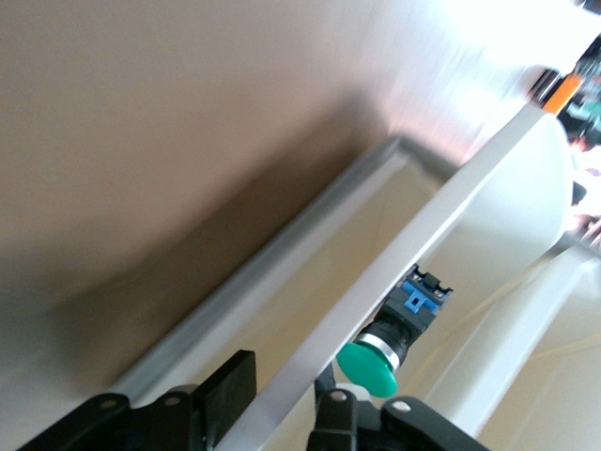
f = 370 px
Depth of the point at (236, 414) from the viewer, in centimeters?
13.7 centimeters

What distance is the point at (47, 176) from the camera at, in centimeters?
10.4 centimeters

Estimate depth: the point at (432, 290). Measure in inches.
7.4 inches

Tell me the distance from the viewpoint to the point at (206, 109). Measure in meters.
0.133 meters

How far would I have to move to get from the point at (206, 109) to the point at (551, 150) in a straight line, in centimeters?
17.3 centimeters

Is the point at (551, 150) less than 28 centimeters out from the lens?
yes

